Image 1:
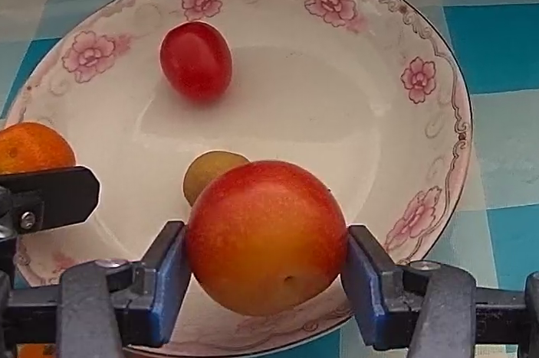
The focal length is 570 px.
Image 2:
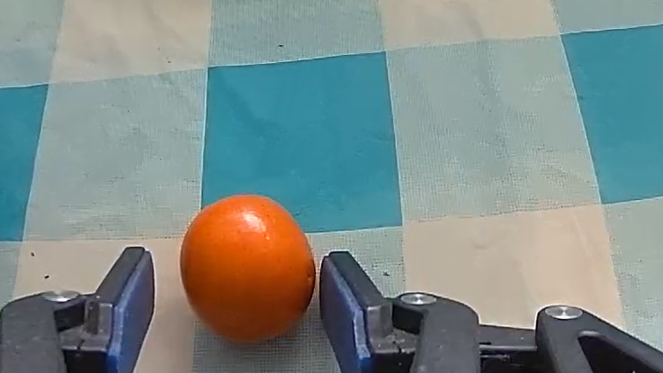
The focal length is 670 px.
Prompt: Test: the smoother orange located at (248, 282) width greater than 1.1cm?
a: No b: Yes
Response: b

